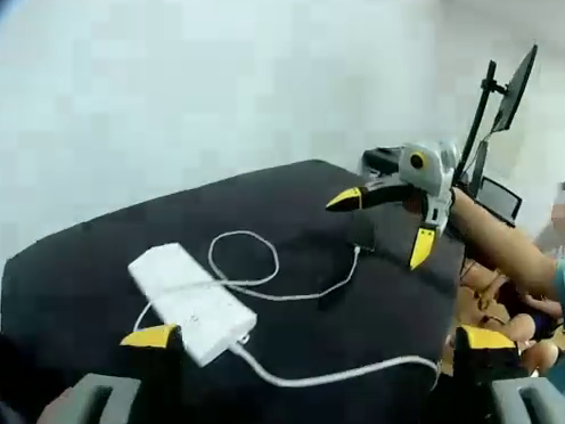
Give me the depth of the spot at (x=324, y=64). Approximately 0.752 m.
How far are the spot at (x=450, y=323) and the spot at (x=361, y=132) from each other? ~1.058 m
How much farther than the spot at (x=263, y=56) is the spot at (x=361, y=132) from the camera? Around 0.598 m deeper.
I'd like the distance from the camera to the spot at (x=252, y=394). 0.219 m or so.
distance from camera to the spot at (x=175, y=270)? Estimated at 0.333 m.
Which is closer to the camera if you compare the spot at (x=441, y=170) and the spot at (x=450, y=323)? Going with the spot at (x=441, y=170).
